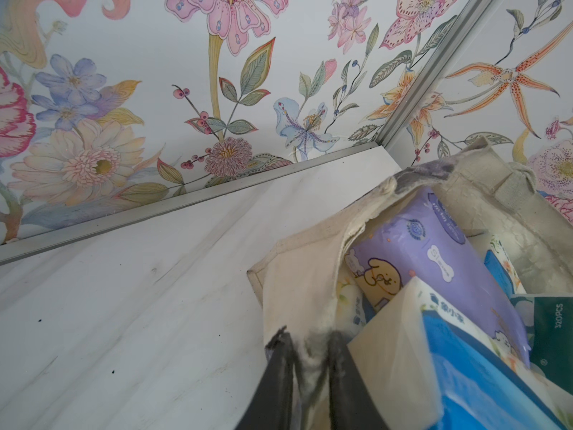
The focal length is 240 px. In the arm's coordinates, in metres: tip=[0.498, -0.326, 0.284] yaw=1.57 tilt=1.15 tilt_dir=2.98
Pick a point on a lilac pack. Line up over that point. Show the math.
Lilac pack: at (419, 245)
Going straight down, the gripper lands at: (312, 346)
Error right in the picture ~ 0.068 m
Error up in the picture ~ 0.054 m
Picture right, in the arm's axes = (cos(yaw), sin(yaw)) = (cos(1.57), sin(1.57)) = (0.001, 1.000)
Picture up, in the arm's axes = (-sin(yaw), cos(yaw)) = (-1.000, 0.001)
Move = error right * picture right + error up * picture up = 0.068 * (0.001, 1.000) + 0.054 * (-1.000, 0.001) = (-0.054, 0.068) m
Goal = tip + move = (0.498, -0.326) + (-0.054, 0.068) = (0.444, -0.258) m
Distance to move = sqrt((-0.054)**2 + 0.068**2) = 0.087 m
Lined up before moving (within 0.02 m)? 0.087 >= 0.02, so no
